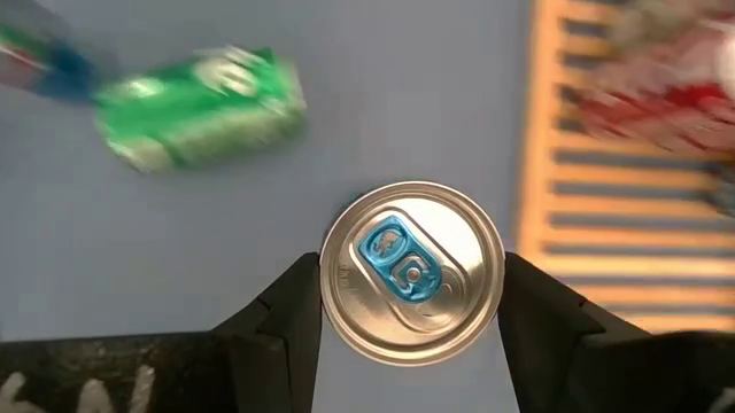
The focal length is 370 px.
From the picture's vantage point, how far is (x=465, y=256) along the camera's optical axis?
0.302ft

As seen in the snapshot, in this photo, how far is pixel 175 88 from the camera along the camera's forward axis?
0.21m

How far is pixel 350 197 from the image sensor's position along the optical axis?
0.30 m

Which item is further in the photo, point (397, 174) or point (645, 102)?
point (397, 174)

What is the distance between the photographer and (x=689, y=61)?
0.21m

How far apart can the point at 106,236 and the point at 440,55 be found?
0.960ft

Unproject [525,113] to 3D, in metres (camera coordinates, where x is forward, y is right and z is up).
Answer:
(0.305, 0.127, 0.079)

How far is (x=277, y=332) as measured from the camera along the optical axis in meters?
0.06

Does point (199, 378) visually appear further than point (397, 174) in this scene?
No

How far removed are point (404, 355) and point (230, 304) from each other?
235mm

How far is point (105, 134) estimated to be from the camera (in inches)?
10.57

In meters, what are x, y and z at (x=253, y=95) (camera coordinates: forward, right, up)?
(0.221, -0.070, 0.067)

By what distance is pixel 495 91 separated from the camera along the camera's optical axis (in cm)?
31.1

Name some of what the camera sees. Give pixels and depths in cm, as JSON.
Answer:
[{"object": "blue-and-silver can", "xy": [410, 272], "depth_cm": 9.1}]

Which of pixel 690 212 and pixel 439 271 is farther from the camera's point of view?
pixel 690 212

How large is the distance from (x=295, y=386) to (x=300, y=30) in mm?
275

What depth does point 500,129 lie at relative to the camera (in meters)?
0.31
